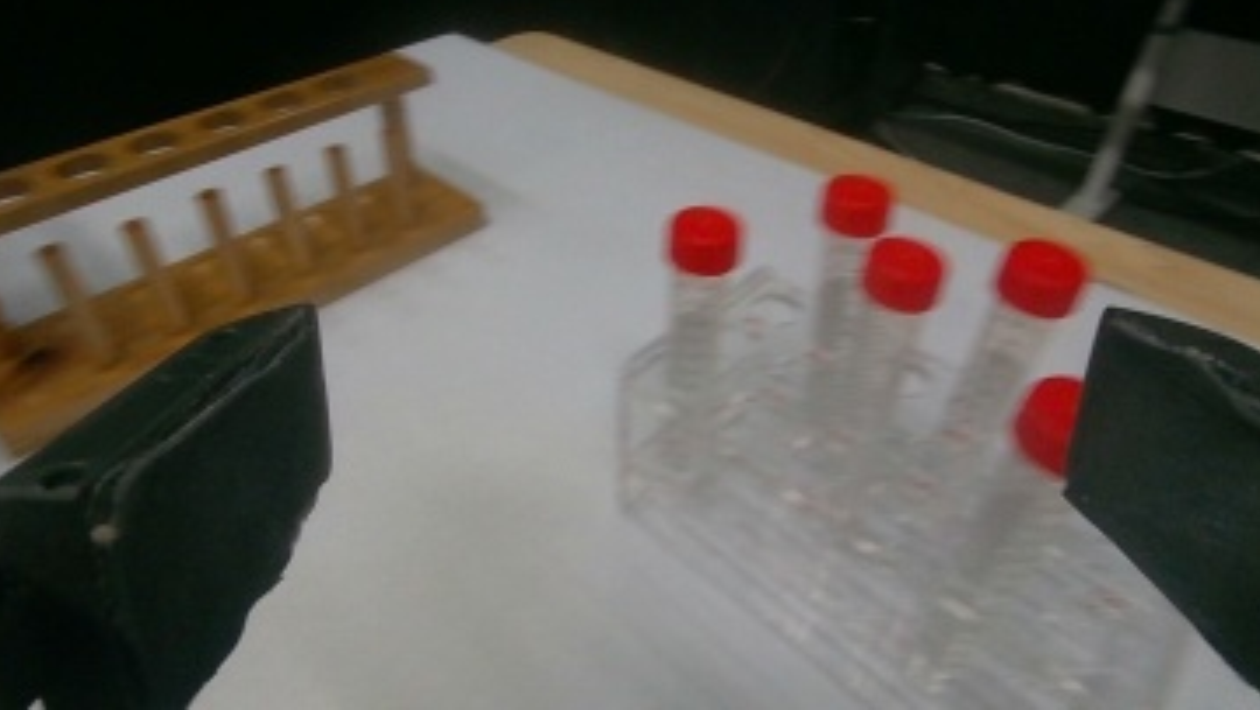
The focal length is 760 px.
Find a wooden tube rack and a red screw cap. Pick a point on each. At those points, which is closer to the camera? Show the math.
Wooden tube rack: at (50, 365), depth ≈ 32.1 cm
Red screw cap: at (705, 229), depth ≈ 20.3 cm
Compare the depths: 20.3 < 32.1
Answer: red screw cap
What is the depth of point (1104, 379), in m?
0.08
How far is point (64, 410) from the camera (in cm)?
30.4
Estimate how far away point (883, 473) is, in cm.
21.0
